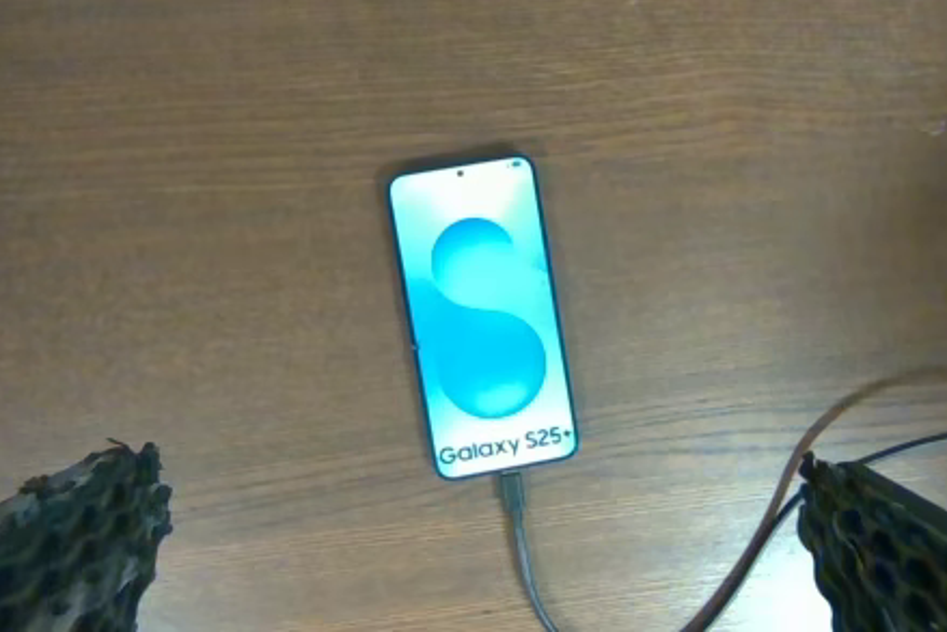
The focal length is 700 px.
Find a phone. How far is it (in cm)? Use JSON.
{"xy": [464, 208], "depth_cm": 35.2}
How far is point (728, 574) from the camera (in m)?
0.383
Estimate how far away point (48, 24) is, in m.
0.339
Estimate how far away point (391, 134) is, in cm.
35.7
